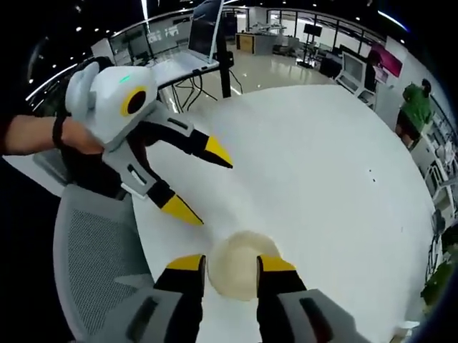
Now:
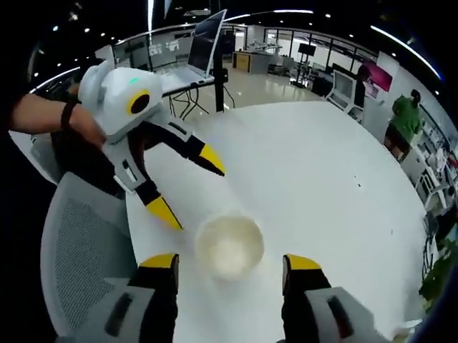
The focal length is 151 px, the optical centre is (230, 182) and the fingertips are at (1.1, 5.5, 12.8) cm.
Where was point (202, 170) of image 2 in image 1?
[209, 163]
